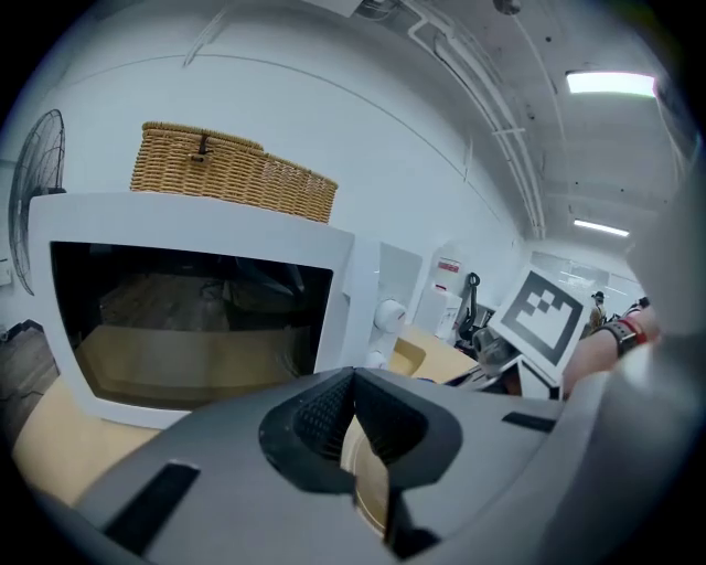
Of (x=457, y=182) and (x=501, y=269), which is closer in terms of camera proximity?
(x=457, y=182)

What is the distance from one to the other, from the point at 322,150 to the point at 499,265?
3.368 metres

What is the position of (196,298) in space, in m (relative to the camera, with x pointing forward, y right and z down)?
(0.098, -0.115, 0.010)

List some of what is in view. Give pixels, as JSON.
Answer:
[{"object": "plate", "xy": [370, 486]}]

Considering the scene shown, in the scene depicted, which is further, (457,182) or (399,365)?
(457,182)

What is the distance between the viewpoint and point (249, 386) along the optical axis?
0.140 m

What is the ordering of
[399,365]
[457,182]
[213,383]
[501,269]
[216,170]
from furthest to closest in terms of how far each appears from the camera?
[501,269] → [457,182] → [399,365] → [216,170] → [213,383]

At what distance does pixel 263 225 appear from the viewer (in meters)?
0.106

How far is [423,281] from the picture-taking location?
1.601 m

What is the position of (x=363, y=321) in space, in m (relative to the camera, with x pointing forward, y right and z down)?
(0.159, 0.011, 0.036)

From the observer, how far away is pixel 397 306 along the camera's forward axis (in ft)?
0.618

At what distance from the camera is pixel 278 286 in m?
0.128

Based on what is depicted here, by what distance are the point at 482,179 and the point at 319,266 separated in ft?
9.220

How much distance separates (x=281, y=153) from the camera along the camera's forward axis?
0.780 metres

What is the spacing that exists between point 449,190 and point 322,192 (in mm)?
1827

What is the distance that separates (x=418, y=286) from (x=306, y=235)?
5.354 ft

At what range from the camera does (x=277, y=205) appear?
212 millimetres

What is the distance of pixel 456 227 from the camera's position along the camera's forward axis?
164.2 centimetres
